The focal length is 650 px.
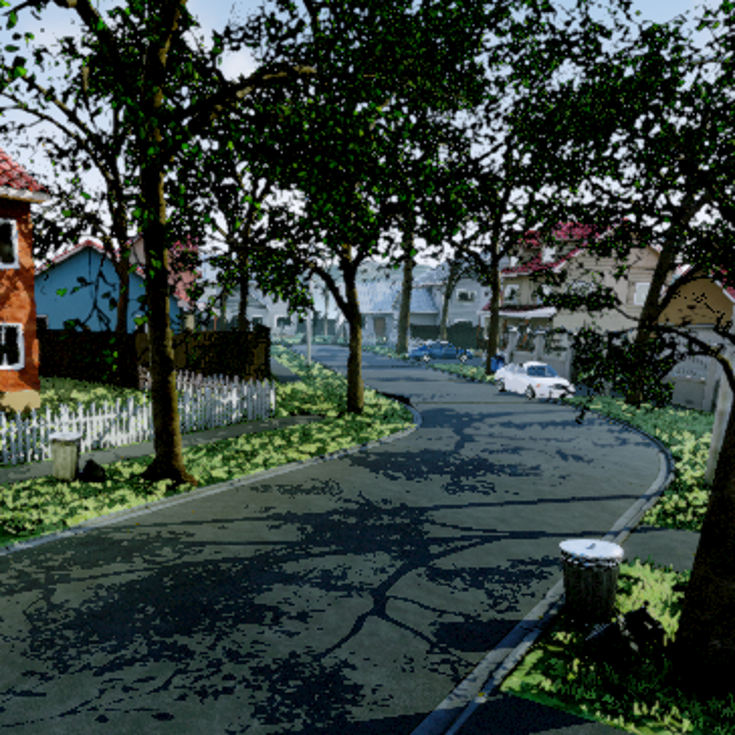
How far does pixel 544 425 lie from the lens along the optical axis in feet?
74.5

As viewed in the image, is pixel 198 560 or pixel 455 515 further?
pixel 455 515

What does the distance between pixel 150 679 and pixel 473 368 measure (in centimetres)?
3764

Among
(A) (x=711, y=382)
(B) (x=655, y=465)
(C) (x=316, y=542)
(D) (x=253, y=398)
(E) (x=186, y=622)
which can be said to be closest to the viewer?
(E) (x=186, y=622)

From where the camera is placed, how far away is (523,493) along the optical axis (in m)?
13.9

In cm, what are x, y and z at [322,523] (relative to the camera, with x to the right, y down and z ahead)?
(-81, 275, 1102)

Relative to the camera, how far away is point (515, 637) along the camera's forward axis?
24.9 feet

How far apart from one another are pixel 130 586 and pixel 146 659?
6.16 feet

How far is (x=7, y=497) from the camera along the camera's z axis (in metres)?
10.9

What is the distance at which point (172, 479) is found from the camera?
12.9 metres

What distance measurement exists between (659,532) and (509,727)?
708 centimetres

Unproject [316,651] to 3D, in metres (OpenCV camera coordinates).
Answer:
(-0.56, 3.11, 6.76)

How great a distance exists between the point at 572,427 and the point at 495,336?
1637cm

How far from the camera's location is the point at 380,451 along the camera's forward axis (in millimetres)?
17324

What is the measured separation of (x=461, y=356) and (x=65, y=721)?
4419 cm

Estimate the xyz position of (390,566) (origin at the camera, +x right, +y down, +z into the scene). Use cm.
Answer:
(31, 294, 935)

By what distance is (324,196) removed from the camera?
1047cm

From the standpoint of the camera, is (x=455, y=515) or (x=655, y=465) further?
(x=655, y=465)

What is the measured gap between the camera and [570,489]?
14.4 metres

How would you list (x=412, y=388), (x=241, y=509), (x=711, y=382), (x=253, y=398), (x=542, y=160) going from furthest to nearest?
(x=412, y=388) > (x=711, y=382) > (x=253, y=398) > (x=542, y=160) > (x=241, y=509)

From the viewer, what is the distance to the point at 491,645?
7.34 m

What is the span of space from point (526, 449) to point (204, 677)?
13.8 m

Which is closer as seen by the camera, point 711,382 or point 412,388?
point 711,382
